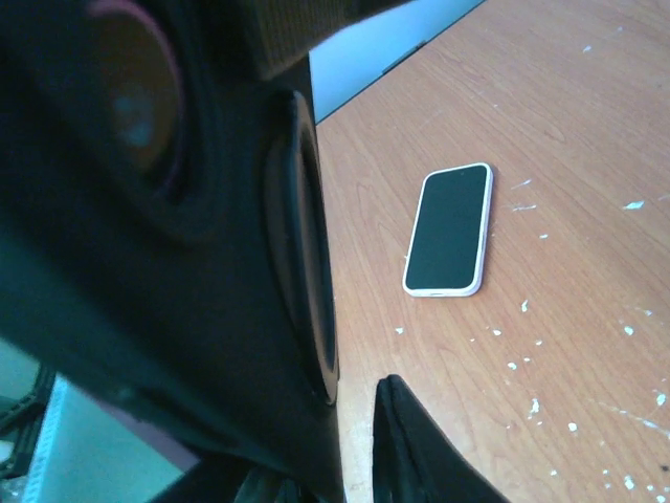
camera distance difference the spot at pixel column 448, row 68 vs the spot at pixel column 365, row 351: 16.7 cm
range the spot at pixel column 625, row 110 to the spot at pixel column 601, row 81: 5.2 cm
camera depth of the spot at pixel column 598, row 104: 40.2 cm
